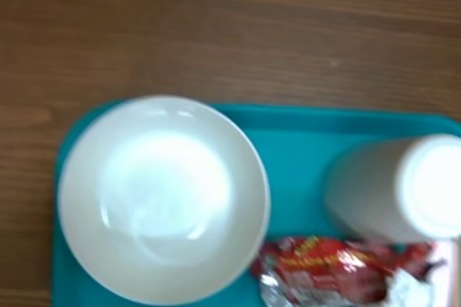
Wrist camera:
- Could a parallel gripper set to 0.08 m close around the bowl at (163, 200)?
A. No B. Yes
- A
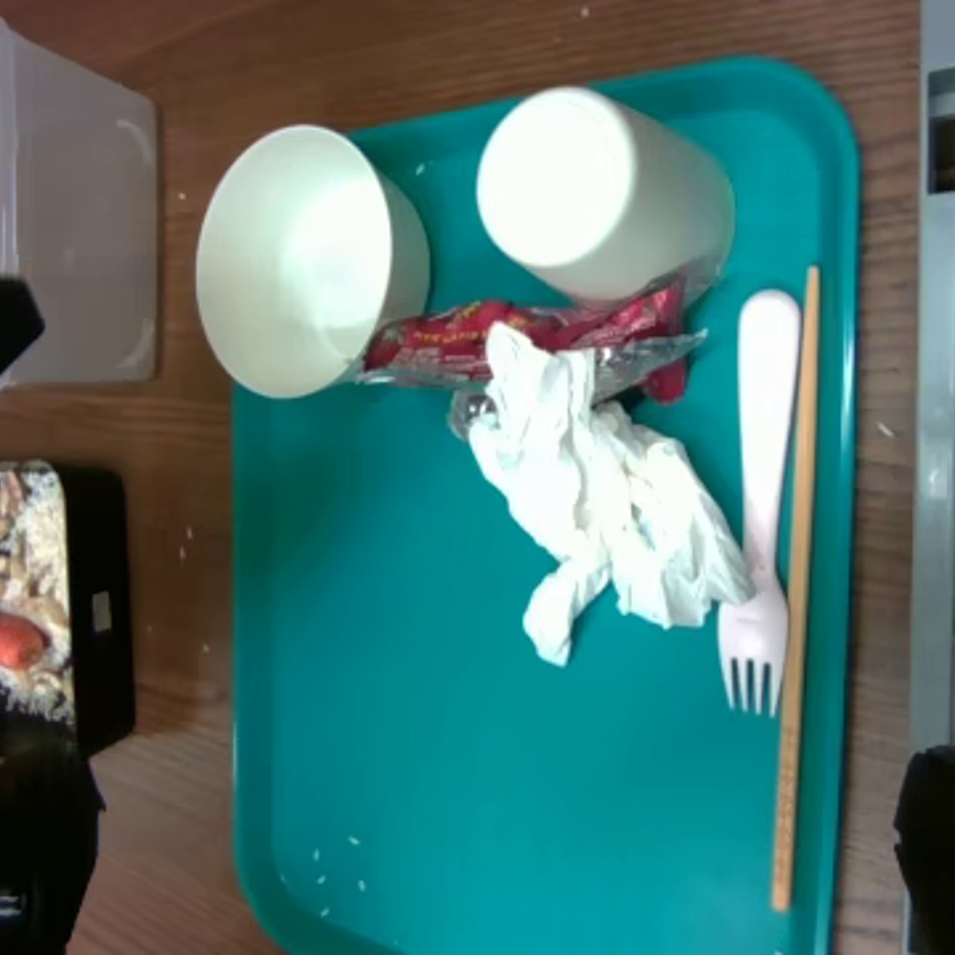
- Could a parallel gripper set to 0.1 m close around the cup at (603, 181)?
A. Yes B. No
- A
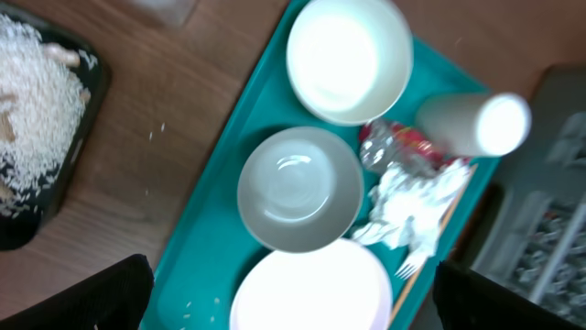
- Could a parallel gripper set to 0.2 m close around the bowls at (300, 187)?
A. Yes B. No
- A
